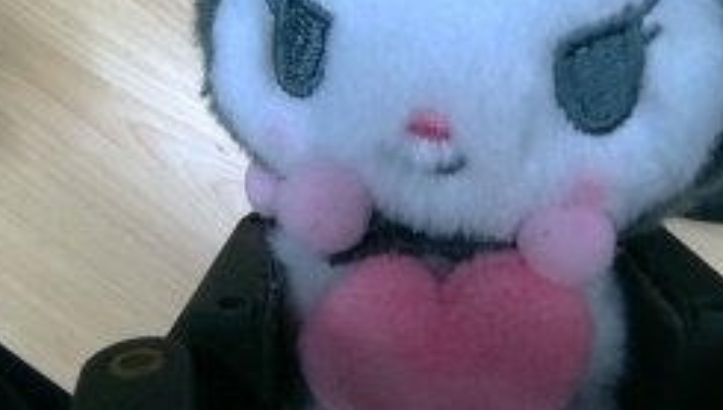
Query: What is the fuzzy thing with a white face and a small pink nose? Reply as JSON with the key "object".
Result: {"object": "plush toy"}
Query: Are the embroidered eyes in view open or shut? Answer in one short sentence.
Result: The embroidered eyes are open.
Query: How much is the distance from the spot at (33, 128) to the plush toy at pixel (447, 154) in centimetres?
Result: around 27.9 cm
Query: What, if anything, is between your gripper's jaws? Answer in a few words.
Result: A plush toy
